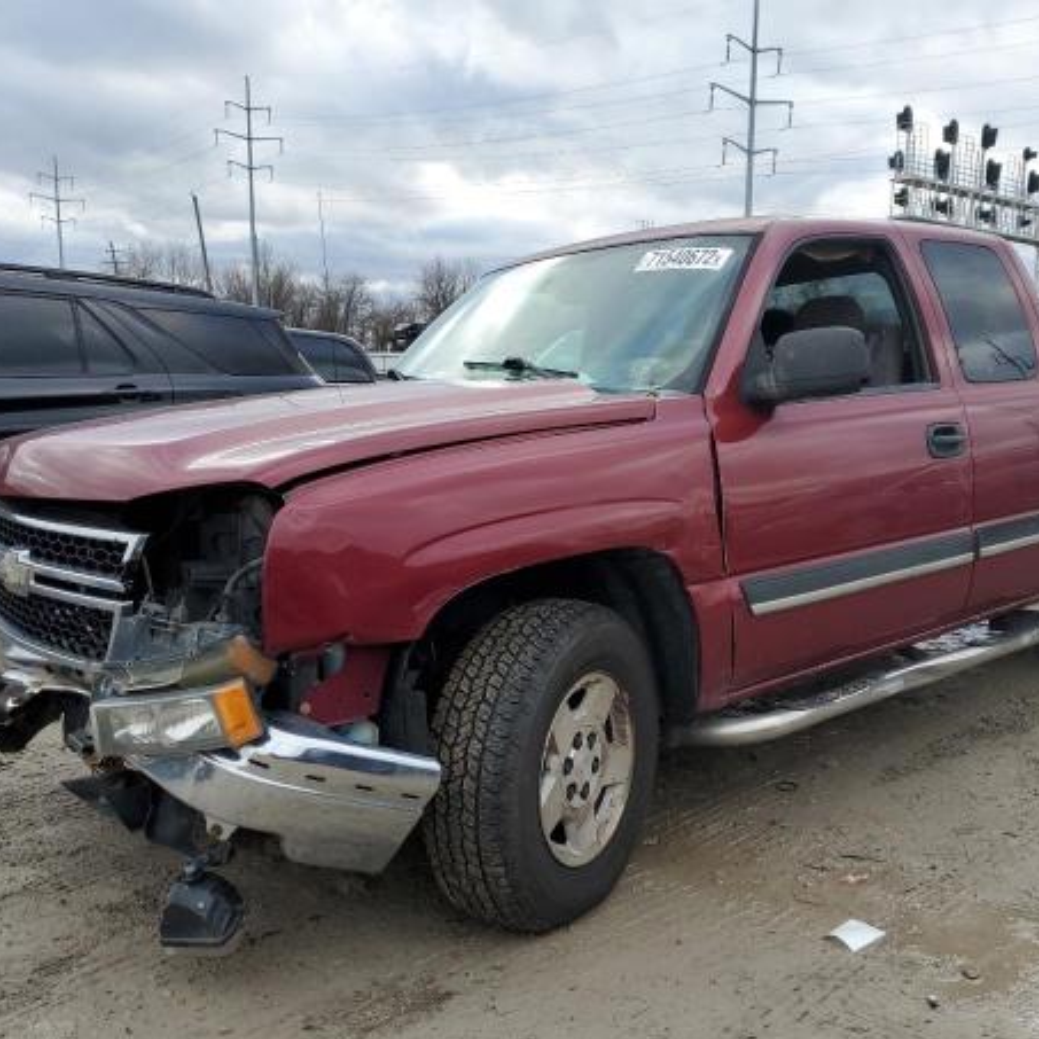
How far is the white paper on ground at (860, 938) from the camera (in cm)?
315.1
